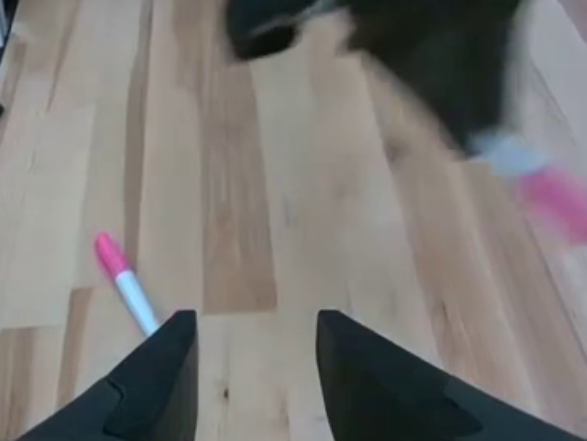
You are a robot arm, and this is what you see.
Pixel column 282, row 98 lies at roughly 42.8 cm from the camera.
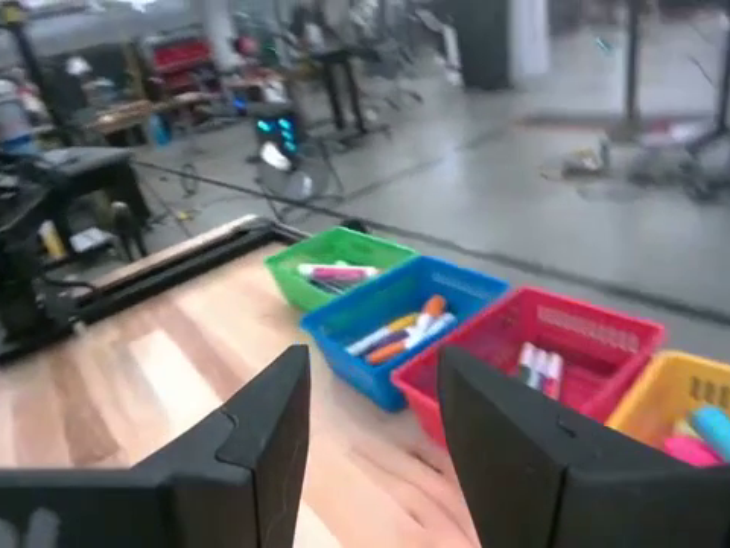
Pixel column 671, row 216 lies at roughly 247.7 cm from the camera.
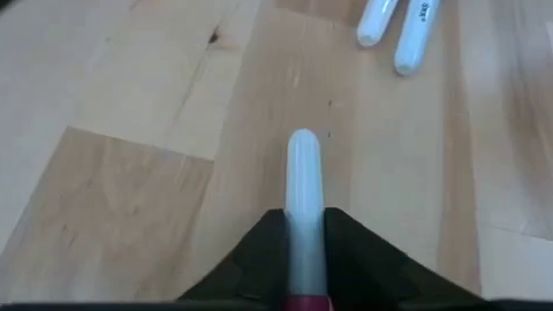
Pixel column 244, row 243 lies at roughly 8.1 cm from the camera.
